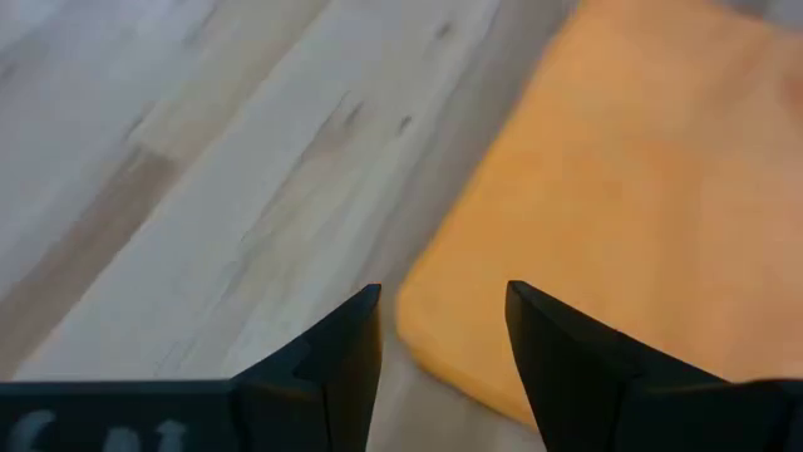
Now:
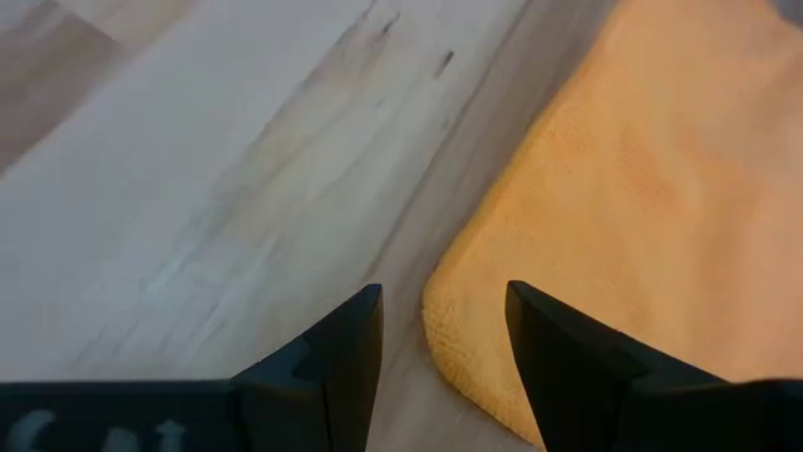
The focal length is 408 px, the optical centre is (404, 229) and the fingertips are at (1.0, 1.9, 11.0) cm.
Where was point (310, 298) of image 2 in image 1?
[309, 316]
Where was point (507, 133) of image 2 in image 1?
[462, 165]
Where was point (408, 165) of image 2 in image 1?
[380, 204]
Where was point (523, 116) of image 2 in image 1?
[476, 149]
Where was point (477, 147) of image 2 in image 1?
[436, 181]
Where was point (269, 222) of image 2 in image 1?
[276, 265]
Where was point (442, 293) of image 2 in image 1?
[412, 298]
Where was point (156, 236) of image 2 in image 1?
[200, 286]
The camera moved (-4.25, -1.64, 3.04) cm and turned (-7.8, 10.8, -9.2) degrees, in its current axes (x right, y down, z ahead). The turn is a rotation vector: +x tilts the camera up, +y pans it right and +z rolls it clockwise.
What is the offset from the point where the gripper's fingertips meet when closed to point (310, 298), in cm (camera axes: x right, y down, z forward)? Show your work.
Match in image 1: (309, 316)
Lens distortion: small
Corrected for the turn = (309, 316) rotated by (7.8, -10.8, 9.2) degrees = (217, 240)
Shift in x = 217 - 310 = -93 px
Pixels from centre = 217 - 404 = -187 px
Depth = (focal length * move right - pixels from centre * move ahead) / shift = (408 * (-4.25) - (-187) * 3.04) / (-93) = (-1734 - (-568.48)) / (-93) = -1165.52 / (-93) = 12.5 cm
Right of the camera = (x - centre x) * depth / focal length = (310 - 404) * 12.5 / 408 = -2.9 cm
Down from the camera = (y - centre y) * depth / focal length = (298 - 229) * 12.5 / 408 = 2.1 cm
From the fingertips = (right, down, depth) - fingertips = (-2.9, 2.1, 12.5) - (1.0, 1.9, 11.0) = (-3.9, 0.2, 1.5) cm
Would the fingertips close on that exact spot? maybe
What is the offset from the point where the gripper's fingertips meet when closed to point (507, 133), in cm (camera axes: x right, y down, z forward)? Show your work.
Match in image 1: (462, 165)
Lens distortion: small
Corrected for the turn = (462, 165) rotated by (7.8, -10.8, 9.2) degrees = (400, 112)
Shift in x = 400 - 507 = -107 px
Pixels from centre = 400 - 404 = -4 px
Depth = (focal length * move right - pixels from centre * move ahead) / shift = (408 * (-4.25) - (-4) * 3.04) / (-107) = (-1734 - (-12.16)) / (-107) = -1721.84 / (-107) = 16.1 cm
Right of the camera = (x - centre x) * depth / focal length = (507 - 404) * 16.1 / 408 = 4.1 cm
Down from the camera = (y - centre y) * depth / focal length = (133 - 229) * 16.1 / 408 = -3.8 cm
From the fingertips = (right, down, depth) - fingertips = (4.1, -3.8, 16.1) - (1.0, 1.9, 11.0) = (3.1, -5.7, 5.1) cm
Would the fingertips close on that exact spot? no
